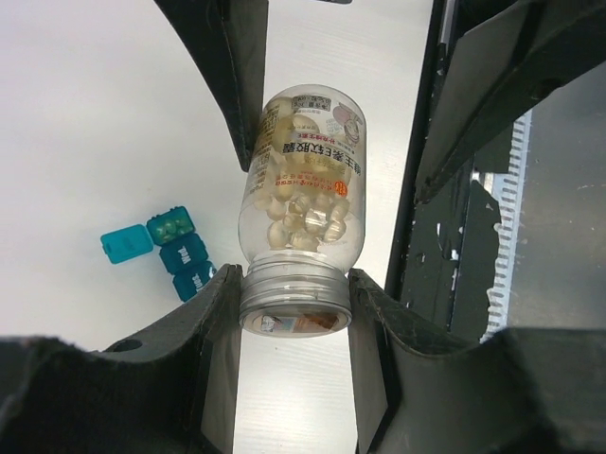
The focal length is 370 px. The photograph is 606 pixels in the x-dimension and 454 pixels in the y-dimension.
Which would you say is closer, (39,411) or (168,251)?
(39,411)

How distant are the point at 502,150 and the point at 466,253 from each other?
0.429 ft

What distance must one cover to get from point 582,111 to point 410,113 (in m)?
0.23

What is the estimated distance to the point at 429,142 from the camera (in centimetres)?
17.2

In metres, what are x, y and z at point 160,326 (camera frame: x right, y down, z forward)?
(-0.033, 0.023, 0.086)

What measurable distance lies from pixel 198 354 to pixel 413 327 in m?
0.05

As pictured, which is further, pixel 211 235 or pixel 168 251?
pixel 211 235

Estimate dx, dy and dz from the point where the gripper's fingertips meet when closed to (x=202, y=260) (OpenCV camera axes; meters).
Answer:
(-0.091, 0.011, 0.196)

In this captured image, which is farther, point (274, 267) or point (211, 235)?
point (211, 235)

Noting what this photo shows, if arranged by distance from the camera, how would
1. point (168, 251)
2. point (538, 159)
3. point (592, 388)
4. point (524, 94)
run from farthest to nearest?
point (538, 159) → point (168, 251) → point (524, 94) → point (592, 388)

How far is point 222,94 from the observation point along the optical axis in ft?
0.45

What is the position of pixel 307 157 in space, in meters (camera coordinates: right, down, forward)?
(0.001, -0.026, 0.137)

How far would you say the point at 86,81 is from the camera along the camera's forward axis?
1.207ft

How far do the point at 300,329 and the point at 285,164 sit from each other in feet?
0.20

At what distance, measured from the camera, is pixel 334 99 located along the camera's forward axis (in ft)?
0.51

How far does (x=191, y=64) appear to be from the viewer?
0.39 m

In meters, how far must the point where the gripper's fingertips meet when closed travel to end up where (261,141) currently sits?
0.06

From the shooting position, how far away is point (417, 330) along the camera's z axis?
0.273ft

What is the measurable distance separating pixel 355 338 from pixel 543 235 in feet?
1.33

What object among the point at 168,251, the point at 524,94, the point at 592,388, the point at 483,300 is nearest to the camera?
the point at 592,388

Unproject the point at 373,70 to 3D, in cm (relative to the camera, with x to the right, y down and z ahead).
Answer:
(7.9, -18.0, 42.1)

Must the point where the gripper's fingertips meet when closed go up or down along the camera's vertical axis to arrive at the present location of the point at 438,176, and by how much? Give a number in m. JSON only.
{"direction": "up", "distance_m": 0.041}

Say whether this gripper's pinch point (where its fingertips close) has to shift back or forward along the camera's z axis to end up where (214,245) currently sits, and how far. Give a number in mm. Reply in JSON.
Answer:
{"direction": "forward", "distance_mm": 220}

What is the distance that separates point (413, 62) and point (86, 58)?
352 mm

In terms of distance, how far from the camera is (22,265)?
339mm

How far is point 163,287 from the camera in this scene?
1.170 feet

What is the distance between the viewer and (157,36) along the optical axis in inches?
15.16
